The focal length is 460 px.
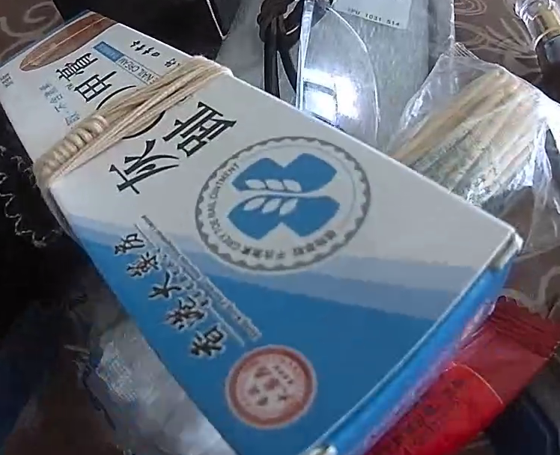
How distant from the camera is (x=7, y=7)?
0.522ft

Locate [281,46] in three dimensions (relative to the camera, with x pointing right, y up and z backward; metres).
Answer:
(0.001, 0.046, -0.112)

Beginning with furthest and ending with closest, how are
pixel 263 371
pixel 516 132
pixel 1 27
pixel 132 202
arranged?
1. pixel 1 27
2. pixel 516 132
3. pixel 132 202
4. pixel 263 371

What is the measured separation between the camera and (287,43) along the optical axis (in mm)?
112

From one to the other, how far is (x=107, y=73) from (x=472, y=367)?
10.3 cm

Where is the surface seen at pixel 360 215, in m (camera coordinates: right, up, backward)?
(0.011, 0.002, -0.065)

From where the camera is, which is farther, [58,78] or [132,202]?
[58,78]

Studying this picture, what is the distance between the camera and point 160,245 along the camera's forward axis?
69 millimetres

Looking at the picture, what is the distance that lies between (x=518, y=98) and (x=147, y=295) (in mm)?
98

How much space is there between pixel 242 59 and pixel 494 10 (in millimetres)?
122

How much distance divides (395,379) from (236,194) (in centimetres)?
3.7

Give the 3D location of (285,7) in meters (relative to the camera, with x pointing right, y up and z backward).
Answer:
(0.002, 0.060, -0.117)

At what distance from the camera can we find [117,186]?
7.9cm

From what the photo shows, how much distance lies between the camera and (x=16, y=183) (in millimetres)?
97

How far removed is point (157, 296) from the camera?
6.5 cm

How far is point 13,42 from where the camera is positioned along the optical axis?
0.151 meters

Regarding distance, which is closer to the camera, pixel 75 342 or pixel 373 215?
pixel 373 215

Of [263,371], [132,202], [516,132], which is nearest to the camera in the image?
[263,371]

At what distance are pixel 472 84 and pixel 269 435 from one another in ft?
0.319

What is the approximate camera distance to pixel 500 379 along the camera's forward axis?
0.075 m

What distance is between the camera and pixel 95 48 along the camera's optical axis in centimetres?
11.2

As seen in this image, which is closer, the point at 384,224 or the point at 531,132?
the point at 384,224

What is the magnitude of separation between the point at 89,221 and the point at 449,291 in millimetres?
59
